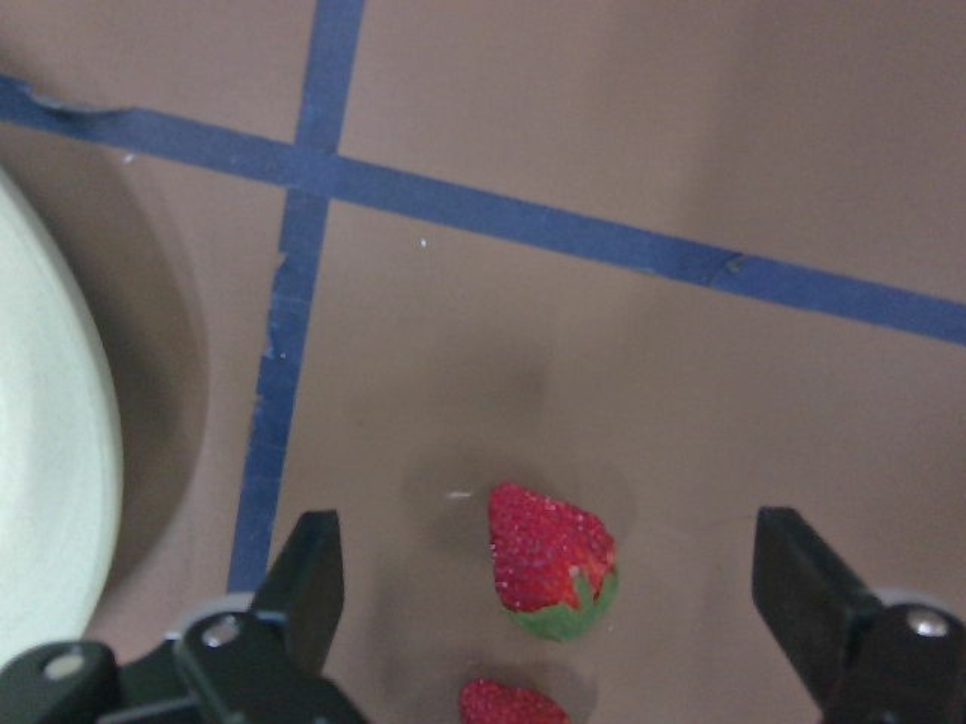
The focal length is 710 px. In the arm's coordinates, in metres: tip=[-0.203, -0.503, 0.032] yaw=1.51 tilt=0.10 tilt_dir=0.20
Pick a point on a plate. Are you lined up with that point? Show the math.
Plate: pixel (58, 408)
Where the gripper would land: (542, 503)
Offset right in the image ≈ -0.111 m
Offset up in the image ≈ 0.027 m
Image right, in the arm's axes = (cos(yaw), sin(yaw)) = (cos(1.51), sin(1.51)) = (0.061, 0.998)
Image up, in the arm's axes = (-sin(yaw), cos(yaw)) = (-0.998, 0.061)
Move = offset right × image right + offset up × image up = -0.111 × (0.061, 0.998) + 0.027 × (-0.998, 0.061) = (-0.034, -0.109) m
New position = tip + move = (-0.203, -0.503) + (-0.034, -0.109) = (-0.237, -0.612) m
Distance to move = √((-0.034)² + (-0.109)²) = 0.114 m
Lined up (within 0.02 m)? 0.114 ≥ 0.02, so no
